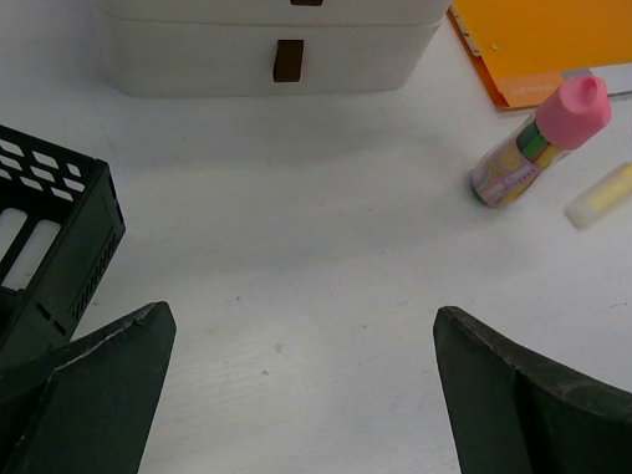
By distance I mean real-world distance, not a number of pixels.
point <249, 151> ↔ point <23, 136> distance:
0.168 metres
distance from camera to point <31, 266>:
0.324 metres
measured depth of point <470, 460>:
0.112 metres
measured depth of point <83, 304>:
0.316 metres
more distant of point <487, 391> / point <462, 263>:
point <462, 263>
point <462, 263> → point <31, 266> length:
0.322 metres
